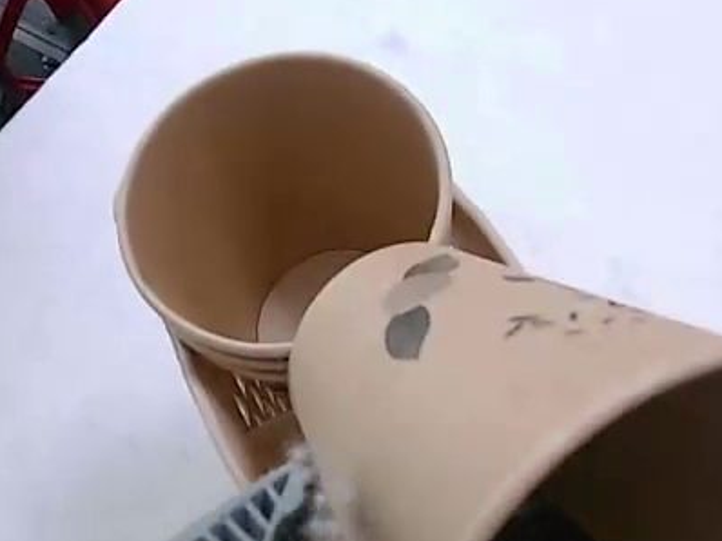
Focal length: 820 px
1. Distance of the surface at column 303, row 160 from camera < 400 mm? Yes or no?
yes
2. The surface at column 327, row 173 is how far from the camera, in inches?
Looks like 10 in.
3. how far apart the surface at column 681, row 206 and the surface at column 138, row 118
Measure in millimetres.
~235 mm
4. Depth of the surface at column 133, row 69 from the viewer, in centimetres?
The depth is 39 cm.
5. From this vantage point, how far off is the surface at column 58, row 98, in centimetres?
The surface at column 58, row 98 sits about 39 cm away.
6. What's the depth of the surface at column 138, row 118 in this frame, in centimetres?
Around 38 cm.
